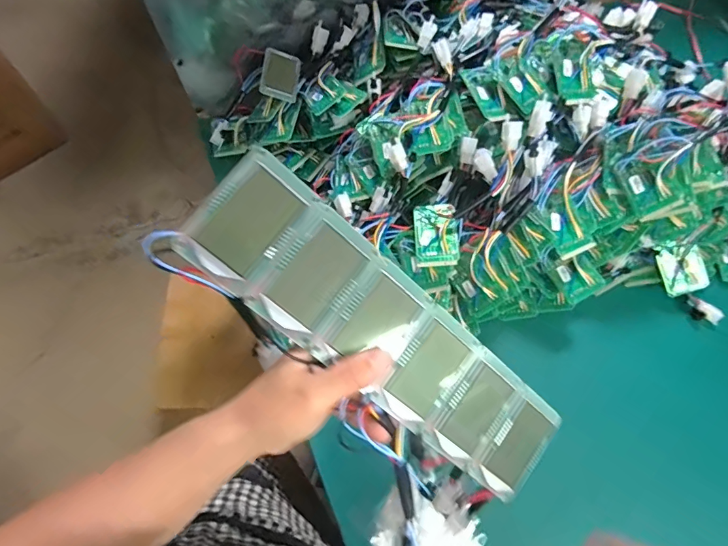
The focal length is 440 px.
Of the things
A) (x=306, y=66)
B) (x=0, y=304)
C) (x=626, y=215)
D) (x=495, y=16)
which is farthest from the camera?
(x=0, y=304)

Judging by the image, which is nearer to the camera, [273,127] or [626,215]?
[626,215]

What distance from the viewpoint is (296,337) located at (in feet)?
0.85

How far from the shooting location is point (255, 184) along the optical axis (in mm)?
243

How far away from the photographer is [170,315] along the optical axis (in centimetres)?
112.1

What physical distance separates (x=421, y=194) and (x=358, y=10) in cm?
27.1

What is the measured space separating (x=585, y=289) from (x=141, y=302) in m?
1.36

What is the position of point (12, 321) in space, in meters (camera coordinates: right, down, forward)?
(-1.103, 0.153, 1.370)

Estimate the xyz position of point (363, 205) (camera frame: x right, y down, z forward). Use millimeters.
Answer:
(0, -86, 554)

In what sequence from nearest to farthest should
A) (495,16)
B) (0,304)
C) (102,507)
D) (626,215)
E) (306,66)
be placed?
(102,507) → (626,215) → (495,16) → (306,66) → (0,304)

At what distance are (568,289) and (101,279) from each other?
1.41m

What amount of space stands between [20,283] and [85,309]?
0.26 meters

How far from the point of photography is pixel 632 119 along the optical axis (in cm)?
51.5

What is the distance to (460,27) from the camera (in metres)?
0.57

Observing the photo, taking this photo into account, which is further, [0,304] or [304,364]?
[0,304]

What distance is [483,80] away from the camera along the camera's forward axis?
0.54 meters

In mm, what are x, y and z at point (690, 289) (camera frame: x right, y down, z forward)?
(428, 22, 573)

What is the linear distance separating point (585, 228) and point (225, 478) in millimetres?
462

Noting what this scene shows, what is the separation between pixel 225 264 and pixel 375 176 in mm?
338

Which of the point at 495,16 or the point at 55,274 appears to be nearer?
the point at 495,16

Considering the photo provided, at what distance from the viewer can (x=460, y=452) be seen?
0.996ft

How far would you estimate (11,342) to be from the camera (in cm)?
135.7

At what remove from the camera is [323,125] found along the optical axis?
59.4cm
